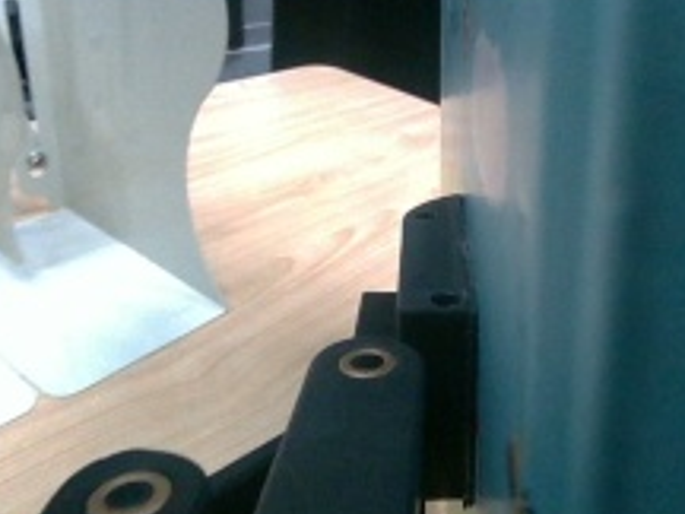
the rack located at [77, 103] depth estimate (cm)	36
depth reading for pixel [236, 90] (cm)	60
dist pixel [236, 90] to the rack located at [77, 103] (cm)	25
measured depth of pixel [58, 283] (cm)	35
Euclidean distance pixel [302, 452] to pixel [258, 372] (cm)	24
pixel [223, 17] camera depth (cm)	27
pixel [258, 372] depth value (cm)	30
straight-line distance pixel [58, 283] to pixel [58, 334] (cm)	4
